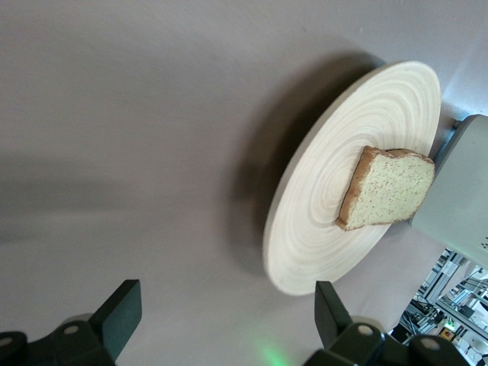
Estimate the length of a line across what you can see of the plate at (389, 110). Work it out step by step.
Real size ≈ 27.1 cm
Edge pixels: (285, 293), (411, 61)
Size in the image = √((411 - 285)² + (293 - 61)²) = 264 px
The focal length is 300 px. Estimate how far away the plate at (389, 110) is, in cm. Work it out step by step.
Distance from the camera = focal length × real size / size in the image = 300 × 27.1 / 264 = 30.8 cm
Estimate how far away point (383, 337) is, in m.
0.101
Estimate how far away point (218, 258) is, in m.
0.304
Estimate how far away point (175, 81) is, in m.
0.192
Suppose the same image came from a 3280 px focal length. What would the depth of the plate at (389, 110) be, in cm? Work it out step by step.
Distance from the camera = focal length × real size / size in the image = 3280 × 27.1 / 264 = 336.7 cm
